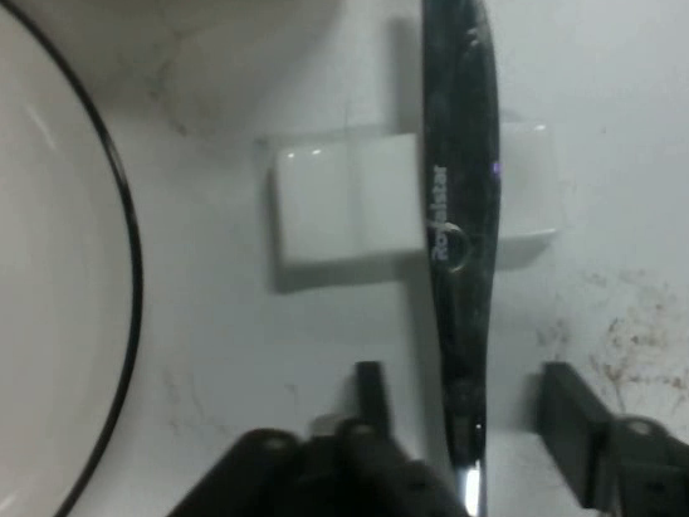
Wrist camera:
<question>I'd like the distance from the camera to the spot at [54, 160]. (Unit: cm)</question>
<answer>The depth is 19.8 cm.</answer>
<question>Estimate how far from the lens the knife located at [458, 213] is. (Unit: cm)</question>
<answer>About 18.8 cm.</answer>
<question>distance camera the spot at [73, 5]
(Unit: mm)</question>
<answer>Approximately 209 mm.</answer>
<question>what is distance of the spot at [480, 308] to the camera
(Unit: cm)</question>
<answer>Close to 19.0 cm.</answer>
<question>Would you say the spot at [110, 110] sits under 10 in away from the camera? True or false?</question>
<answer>True.</answer>
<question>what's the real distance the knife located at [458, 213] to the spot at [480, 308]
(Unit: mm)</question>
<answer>They're about 25 mm apart.</answer>
